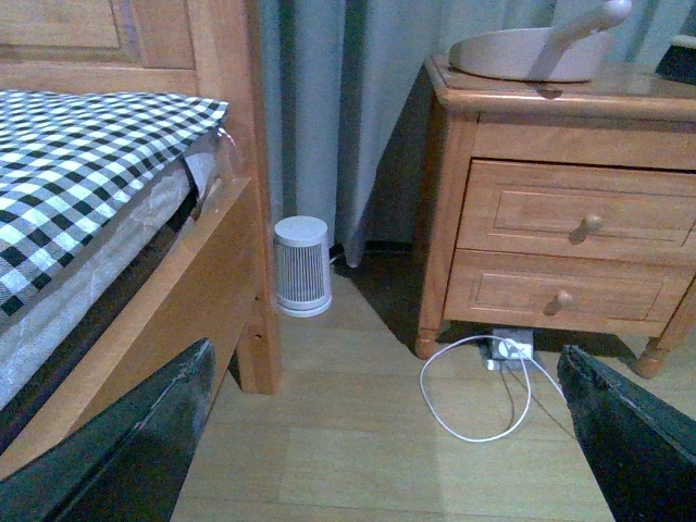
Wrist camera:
Q: Figure out the distance from the fingertips to the black-and-white checked cover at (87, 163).
A: 0.269 m
